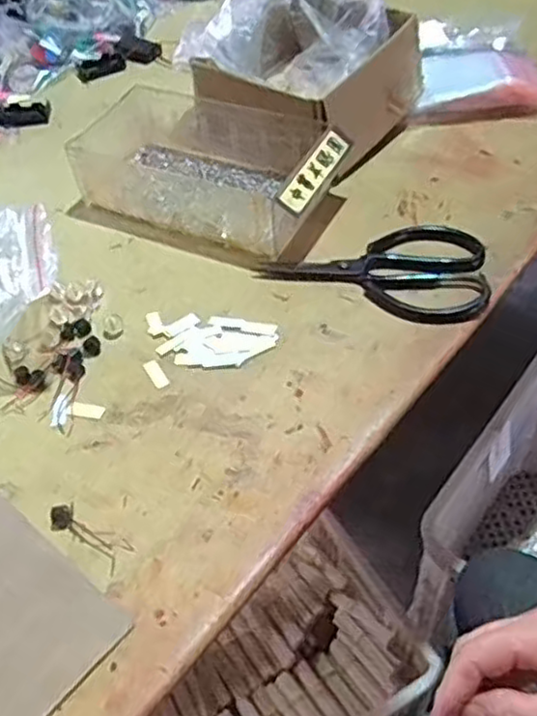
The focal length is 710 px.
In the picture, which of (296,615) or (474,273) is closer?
(474,273)

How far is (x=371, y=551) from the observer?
1.214 m

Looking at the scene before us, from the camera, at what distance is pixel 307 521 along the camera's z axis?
45.3cm

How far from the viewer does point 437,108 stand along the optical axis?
0.759 meters

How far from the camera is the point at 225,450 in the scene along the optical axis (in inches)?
19.29

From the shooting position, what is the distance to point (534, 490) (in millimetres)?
1298

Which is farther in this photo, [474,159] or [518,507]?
[518,507]

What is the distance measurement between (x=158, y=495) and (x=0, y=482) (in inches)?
4.43

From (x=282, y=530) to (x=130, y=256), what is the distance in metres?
0.308

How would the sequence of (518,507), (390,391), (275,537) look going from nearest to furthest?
(275,537) → (390,391) → (518,507)

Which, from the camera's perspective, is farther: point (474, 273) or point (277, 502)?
point (474, 273)

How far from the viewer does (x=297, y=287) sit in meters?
0.596

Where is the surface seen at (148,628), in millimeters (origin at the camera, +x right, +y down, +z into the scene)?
(-69, 154, 411)

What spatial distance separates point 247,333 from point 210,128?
0.256 metres

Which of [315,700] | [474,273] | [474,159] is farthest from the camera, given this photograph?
[315,700]

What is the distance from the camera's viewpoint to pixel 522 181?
26.87 inches

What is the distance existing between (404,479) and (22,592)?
105.1 centimetres

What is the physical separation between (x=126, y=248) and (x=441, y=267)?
0.280 metres

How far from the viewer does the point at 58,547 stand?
0.448 meters

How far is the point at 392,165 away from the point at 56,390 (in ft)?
1.305

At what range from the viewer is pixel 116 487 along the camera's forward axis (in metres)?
0.479

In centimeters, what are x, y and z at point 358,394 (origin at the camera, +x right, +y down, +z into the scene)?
(6.4, 2.6, 51.7)

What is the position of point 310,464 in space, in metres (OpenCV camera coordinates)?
(0.027, 0.070, 0.477)
